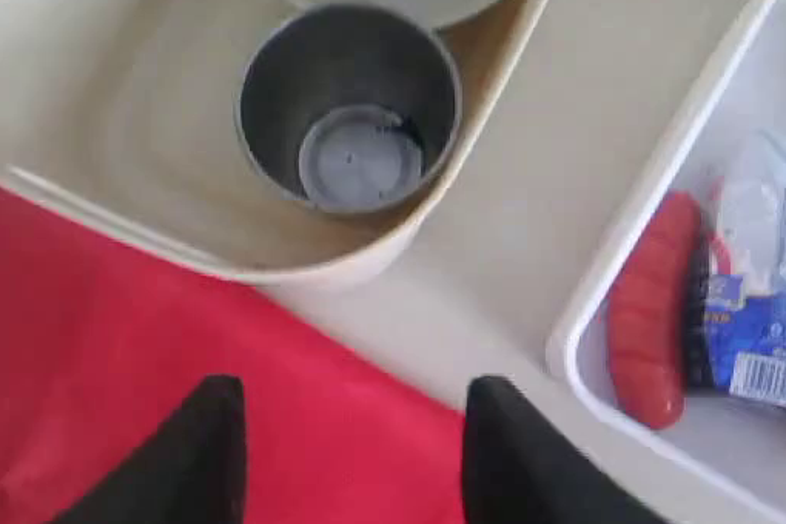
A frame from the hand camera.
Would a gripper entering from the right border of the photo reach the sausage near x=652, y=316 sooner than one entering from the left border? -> yes
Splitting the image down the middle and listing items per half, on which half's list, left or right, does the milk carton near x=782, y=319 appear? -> right
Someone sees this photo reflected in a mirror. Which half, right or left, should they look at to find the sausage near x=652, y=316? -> left
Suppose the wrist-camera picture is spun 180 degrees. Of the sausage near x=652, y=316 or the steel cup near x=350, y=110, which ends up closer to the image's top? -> the sausage
